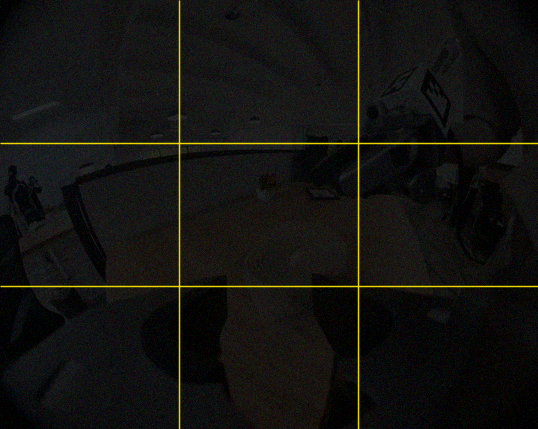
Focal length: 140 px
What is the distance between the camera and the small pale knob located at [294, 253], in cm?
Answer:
25.4 cm.
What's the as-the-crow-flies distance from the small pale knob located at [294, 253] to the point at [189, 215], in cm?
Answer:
53.0 cm.
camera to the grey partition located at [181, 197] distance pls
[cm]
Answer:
55.3 cm.
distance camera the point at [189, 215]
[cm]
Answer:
59.4 cm.
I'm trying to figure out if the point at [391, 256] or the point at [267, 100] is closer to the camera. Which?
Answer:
The point at [391, 256].
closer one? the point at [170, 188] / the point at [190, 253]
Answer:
The point at [190, 253].
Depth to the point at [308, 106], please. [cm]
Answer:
477.2 cm.
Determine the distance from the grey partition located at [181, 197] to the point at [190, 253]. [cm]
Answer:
31.0 cm.
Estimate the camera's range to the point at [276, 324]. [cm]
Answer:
18.6 cm.
